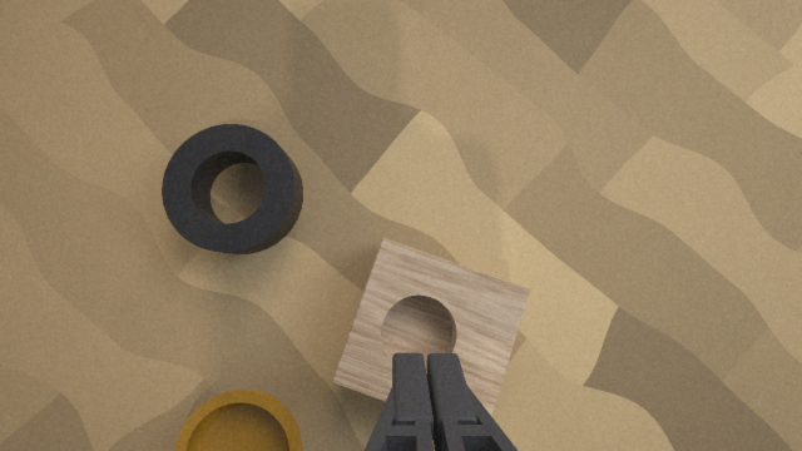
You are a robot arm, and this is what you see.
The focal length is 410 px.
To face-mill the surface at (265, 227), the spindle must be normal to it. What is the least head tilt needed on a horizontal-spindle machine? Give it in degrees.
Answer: 89
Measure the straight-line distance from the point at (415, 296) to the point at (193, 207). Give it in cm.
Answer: 10.2
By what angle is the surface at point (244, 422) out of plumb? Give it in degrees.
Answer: 90
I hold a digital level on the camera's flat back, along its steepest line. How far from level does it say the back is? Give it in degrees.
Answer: 7
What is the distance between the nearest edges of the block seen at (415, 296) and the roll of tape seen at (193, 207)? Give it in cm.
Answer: 4.2
